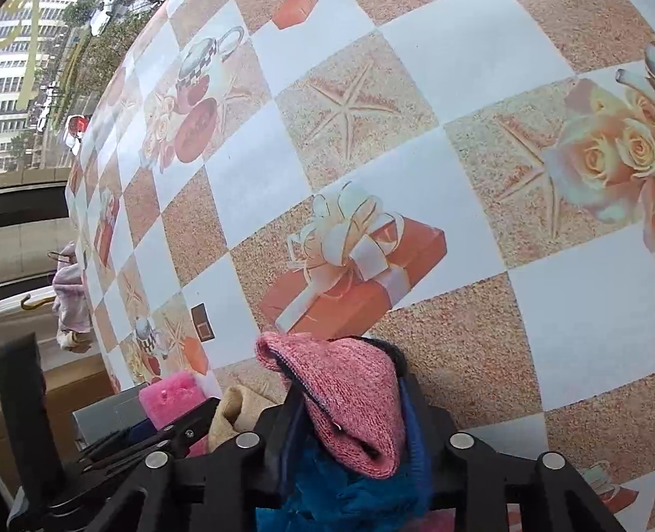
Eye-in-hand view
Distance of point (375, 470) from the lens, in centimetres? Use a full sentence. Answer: Measured from the camera, point (375, 470) is 8 cm away.
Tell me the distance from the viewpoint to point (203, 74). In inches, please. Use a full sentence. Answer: The distance from the camera to point (203, 74) is 7 in.
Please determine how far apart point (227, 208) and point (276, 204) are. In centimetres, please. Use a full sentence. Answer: distance from point (227, 208) to point (276, 204) is roughly 4 cm
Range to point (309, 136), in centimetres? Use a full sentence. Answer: From the viewpoint of this photo, point (309, 136) is 14 cm away.
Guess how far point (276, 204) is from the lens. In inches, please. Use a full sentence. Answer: The camera sees point (276, 204) at a depth of 6 in.
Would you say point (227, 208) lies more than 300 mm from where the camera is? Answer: No.
